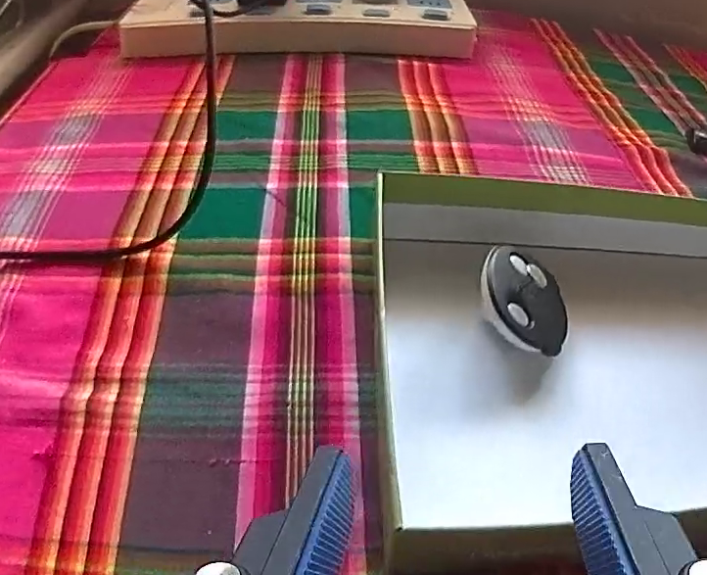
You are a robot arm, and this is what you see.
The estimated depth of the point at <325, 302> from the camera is 23.4 centimeters.
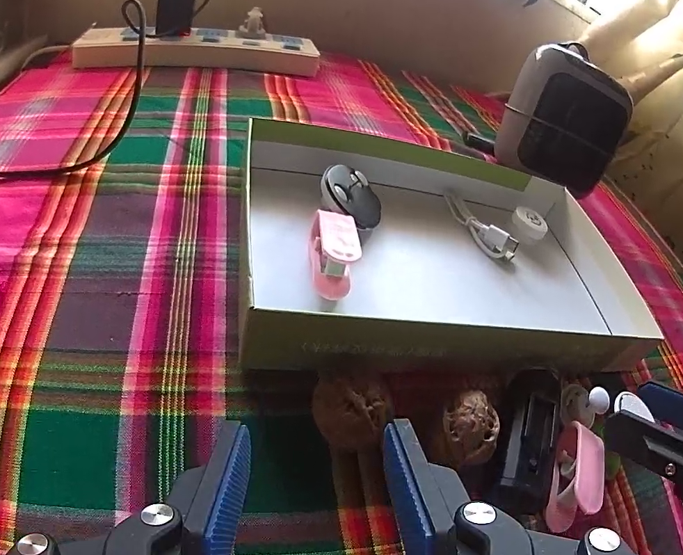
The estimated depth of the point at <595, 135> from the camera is 32.7 centimeters.
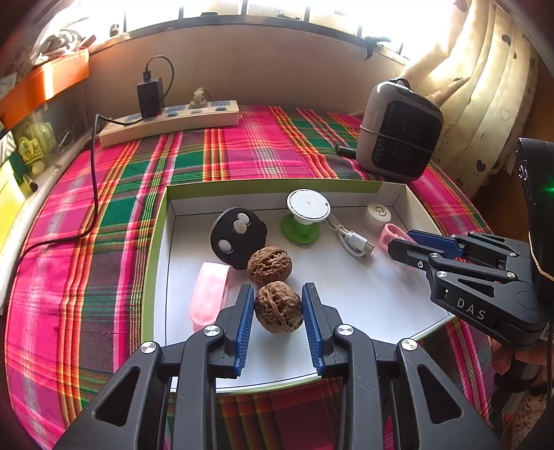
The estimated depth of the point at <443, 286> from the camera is 9.1 centimeters.
